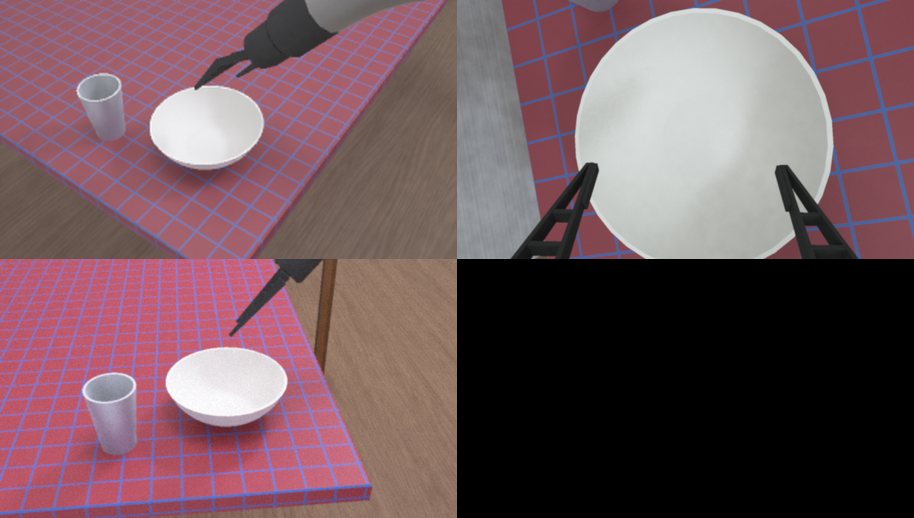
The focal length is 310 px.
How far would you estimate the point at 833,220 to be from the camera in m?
0.23

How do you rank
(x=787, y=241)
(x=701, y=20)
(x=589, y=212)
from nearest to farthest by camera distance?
(x=787, y=241) → (x=701, y=20) → (x=589, y=212)

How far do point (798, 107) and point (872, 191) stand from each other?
0.09 metres

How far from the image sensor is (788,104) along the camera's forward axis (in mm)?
219

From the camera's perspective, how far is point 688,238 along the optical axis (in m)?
0.23

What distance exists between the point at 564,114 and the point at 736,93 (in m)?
0.16

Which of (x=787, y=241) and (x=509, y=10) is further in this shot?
(x=509, y=10)

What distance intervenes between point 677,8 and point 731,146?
12.6cm

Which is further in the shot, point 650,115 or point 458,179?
point 458,179

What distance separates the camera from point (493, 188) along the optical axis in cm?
63.8

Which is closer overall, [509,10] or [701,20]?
[701,20]

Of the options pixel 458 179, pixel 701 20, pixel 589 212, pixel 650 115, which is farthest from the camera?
pixel 458 179

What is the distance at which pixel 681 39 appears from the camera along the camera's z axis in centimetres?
23.2

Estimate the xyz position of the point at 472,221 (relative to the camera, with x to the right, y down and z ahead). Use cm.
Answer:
(-40.0, 17.2, 58.1)

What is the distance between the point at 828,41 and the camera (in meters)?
0.23

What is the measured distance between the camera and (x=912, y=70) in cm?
22.1

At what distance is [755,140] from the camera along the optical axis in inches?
9.63

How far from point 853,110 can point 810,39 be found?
6.2cm

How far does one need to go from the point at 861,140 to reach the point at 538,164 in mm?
286

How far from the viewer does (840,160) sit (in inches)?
9.17

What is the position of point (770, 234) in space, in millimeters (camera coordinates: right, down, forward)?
(56, 69, 206)

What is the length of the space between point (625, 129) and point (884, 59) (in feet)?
0.67

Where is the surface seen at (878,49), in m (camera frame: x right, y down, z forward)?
(0.141, -0.058, 0.226)
